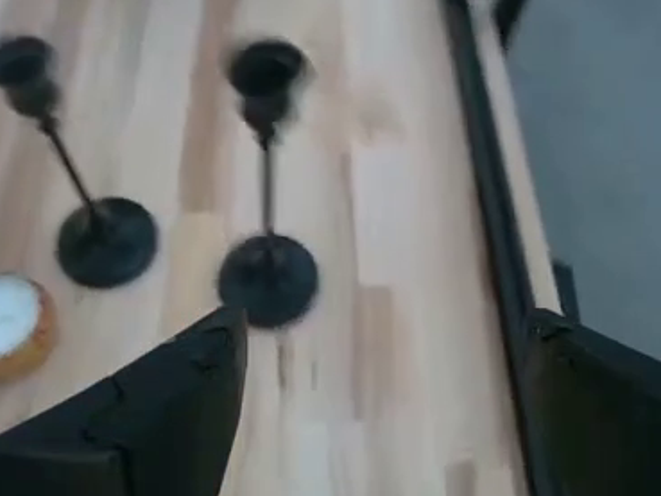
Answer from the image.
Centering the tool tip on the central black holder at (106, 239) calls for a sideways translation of 6.4 in left.
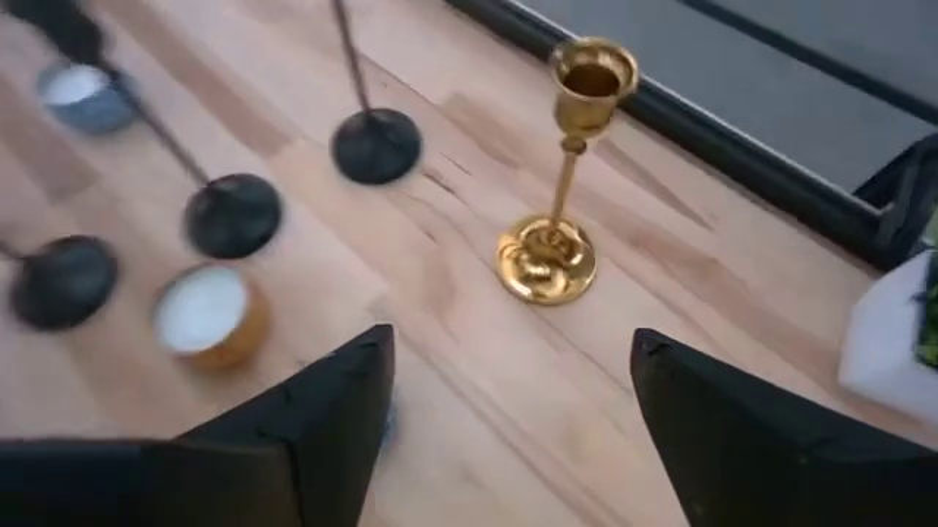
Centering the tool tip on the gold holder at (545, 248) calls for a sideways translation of 1.4 in right.
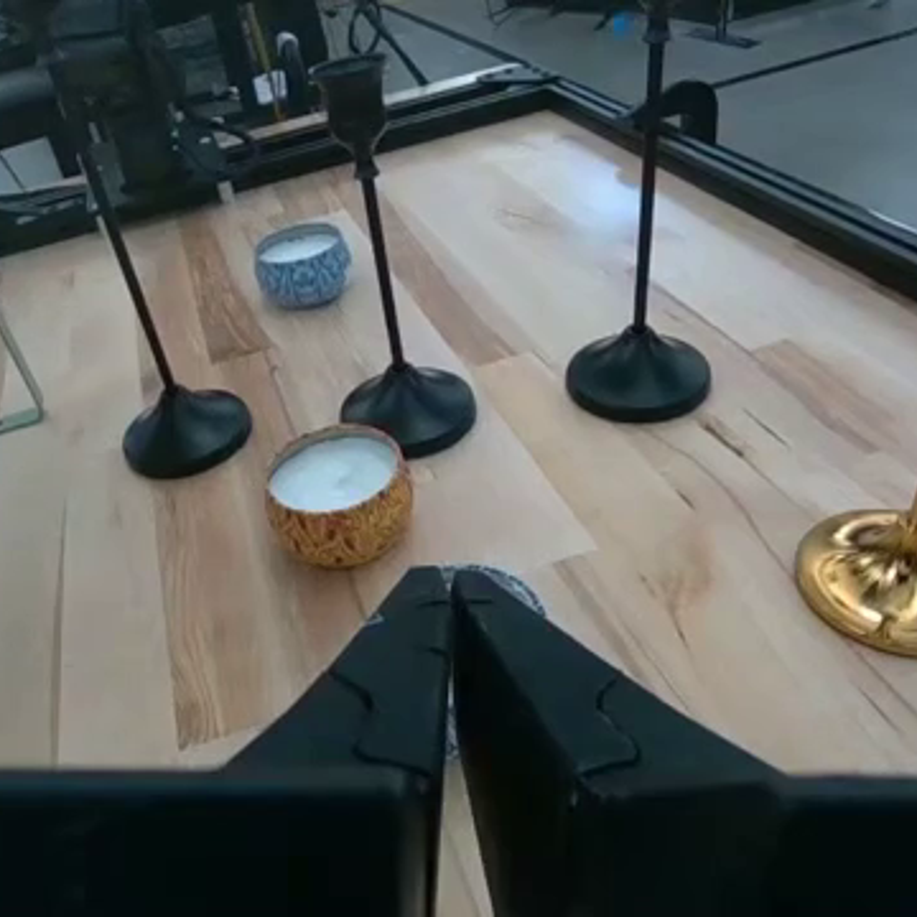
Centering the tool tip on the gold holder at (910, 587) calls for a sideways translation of 6.6 in right.
